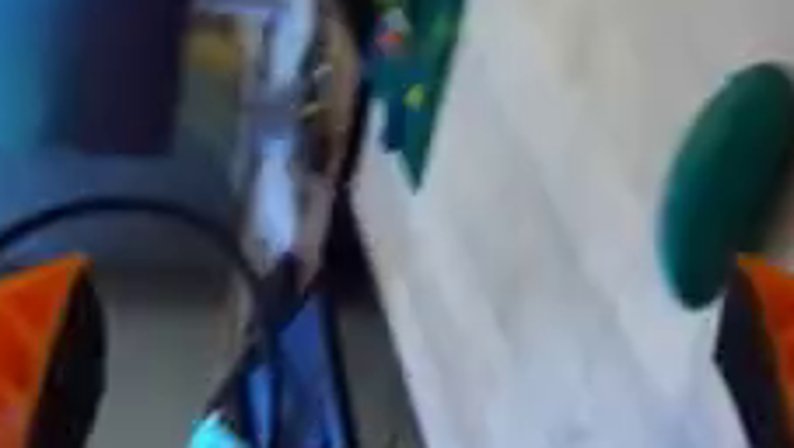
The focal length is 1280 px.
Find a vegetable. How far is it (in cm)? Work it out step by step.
Location: (732, 180)
Edges: (678, 300), (776, 64)
Size in pixels = sqrt((776 - 678)**2 + (300 - 64)**2) = 256 px
True size ~ 8.4 cm
Depth = focal length * true size / size in pixels = 1280 * 8.4 / 256 = 42.0 cm
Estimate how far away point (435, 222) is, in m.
0.810
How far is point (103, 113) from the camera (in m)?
2.001
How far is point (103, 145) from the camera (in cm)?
205.0
